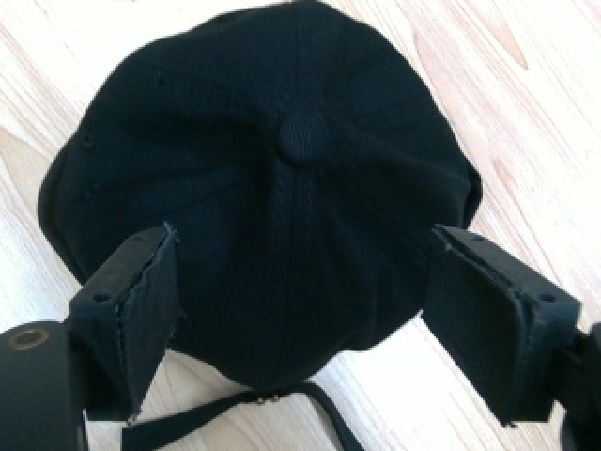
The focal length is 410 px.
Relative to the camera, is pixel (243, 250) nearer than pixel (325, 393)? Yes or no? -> yes
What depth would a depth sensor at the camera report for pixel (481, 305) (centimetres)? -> Roughly 8.1 cm from the viewpoint.
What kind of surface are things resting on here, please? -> A light wood-grain surface
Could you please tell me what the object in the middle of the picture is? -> It is a black cap with a button on top.
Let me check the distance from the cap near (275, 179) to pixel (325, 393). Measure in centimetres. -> Somewhere around 14.7 cm.
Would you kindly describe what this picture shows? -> A black cap with a strap lies on a light wood-grain surface, with the dark padded jaws of a gripper on either side of it.
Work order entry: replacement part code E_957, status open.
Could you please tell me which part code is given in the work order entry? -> The part code given is E_957.
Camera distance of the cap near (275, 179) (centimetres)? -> Maybe 12.7 cm.
